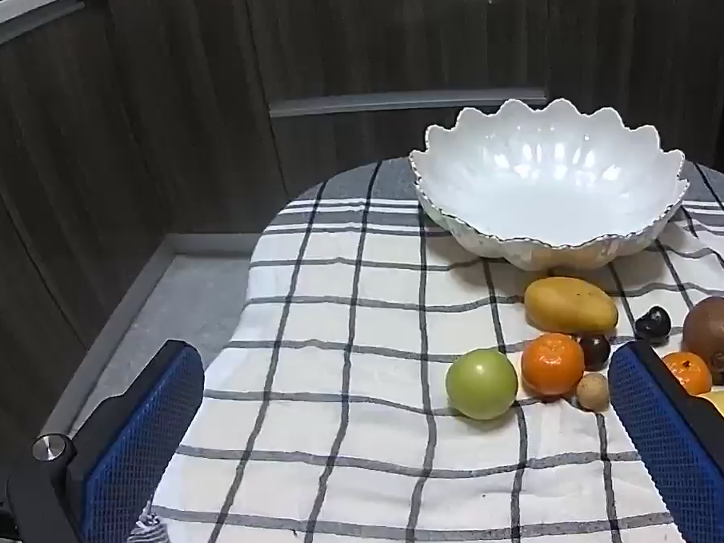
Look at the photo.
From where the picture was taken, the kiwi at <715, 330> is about 29.5 centimetres away.
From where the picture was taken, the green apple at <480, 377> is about 29.6 centimetres away.
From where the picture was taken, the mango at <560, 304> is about 35.9 centimetres away.
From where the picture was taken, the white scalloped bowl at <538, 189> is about 54.5 centimetres away.
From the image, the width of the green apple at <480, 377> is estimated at 4.7 centimetres.
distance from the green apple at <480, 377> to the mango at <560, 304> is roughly 10.0 centimetres
